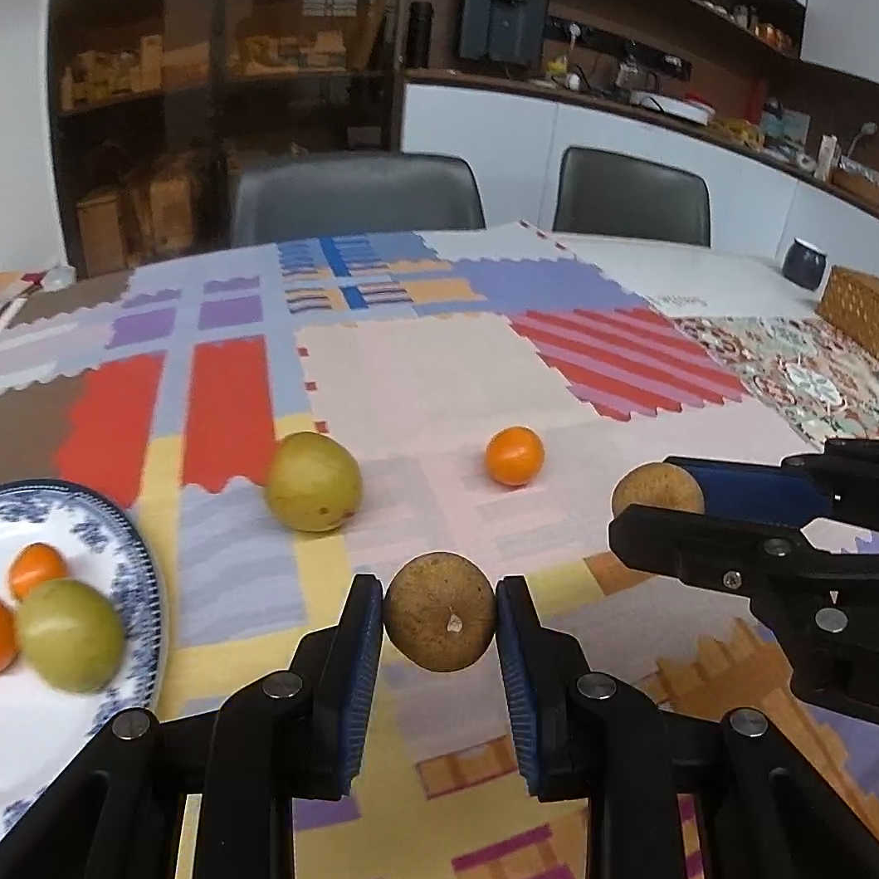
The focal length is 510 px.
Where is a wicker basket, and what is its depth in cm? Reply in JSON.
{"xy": [857, 310], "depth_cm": 57.7}
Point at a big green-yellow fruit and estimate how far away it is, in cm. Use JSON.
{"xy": [312, 490], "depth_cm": 22.3}
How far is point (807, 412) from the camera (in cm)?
39.7
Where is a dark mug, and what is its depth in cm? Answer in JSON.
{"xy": [806, 262], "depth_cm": 74.2}
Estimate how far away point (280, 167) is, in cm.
58.9
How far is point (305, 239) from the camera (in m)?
0.63
